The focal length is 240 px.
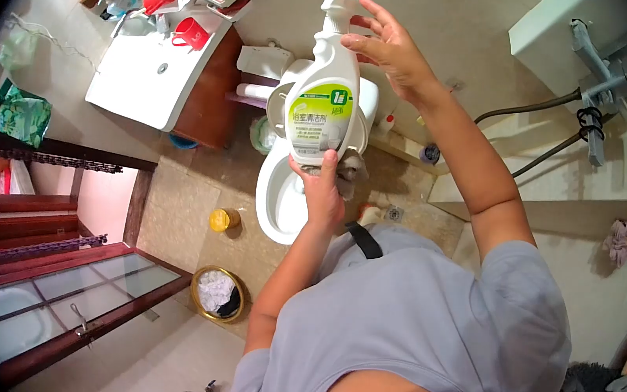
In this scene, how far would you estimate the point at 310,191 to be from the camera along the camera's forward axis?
0.373 metres

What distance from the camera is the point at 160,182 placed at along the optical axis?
1480 mm

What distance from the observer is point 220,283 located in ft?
4.369

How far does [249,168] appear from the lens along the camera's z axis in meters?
1.494

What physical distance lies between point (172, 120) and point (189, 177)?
0.921 m

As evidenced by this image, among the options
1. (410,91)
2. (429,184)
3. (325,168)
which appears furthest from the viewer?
(429,184)

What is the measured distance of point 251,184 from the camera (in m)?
1.490

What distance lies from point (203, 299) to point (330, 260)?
1.294 m

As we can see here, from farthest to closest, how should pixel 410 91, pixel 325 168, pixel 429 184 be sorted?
pixel 429 184 → pixel 325 168 → pixel 410 91

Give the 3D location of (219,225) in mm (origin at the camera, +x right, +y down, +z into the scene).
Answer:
(-525, 158, 1253)

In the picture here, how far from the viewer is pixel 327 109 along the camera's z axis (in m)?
0.307

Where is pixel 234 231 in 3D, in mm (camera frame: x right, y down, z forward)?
(-512, 224, 1485)

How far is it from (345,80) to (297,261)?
274 mm

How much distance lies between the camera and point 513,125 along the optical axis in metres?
0.523

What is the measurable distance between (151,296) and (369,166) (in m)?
1.402

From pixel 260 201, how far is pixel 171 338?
100.7 centimetres

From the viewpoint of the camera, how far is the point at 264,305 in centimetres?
36.0

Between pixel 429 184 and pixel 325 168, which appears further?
pixel 429 184

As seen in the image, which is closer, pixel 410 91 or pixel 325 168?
pixel 410 91

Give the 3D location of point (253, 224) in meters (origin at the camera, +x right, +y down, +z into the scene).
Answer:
(-0.368, 0.174, 1.437)

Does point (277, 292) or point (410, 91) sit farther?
point (277, 292)

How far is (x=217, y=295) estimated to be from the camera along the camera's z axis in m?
1.347

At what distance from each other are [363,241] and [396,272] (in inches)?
6.61
